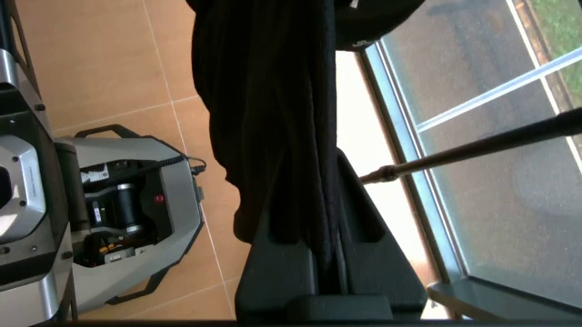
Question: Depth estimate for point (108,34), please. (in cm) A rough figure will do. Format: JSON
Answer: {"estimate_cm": 128}

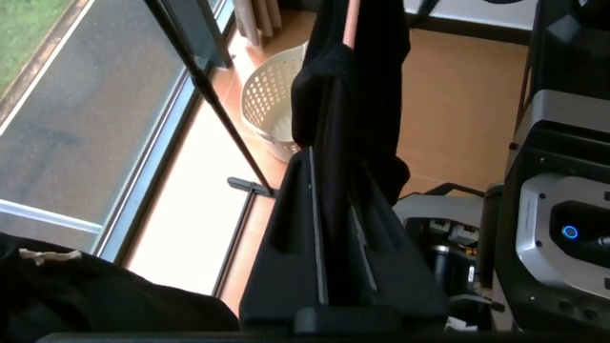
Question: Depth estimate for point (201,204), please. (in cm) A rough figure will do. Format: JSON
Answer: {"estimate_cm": 138}

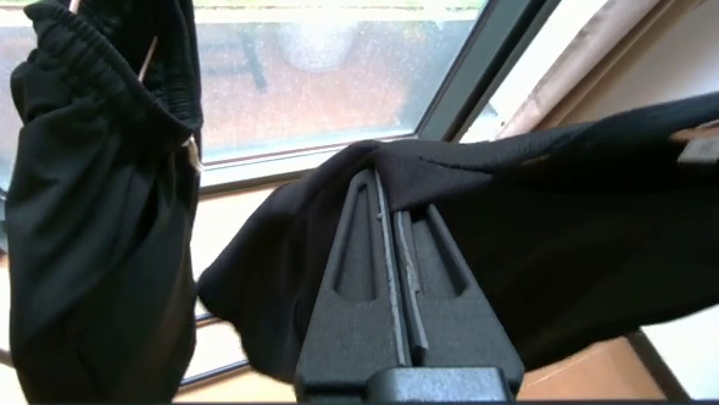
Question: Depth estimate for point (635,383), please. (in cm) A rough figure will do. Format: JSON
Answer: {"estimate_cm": 142}

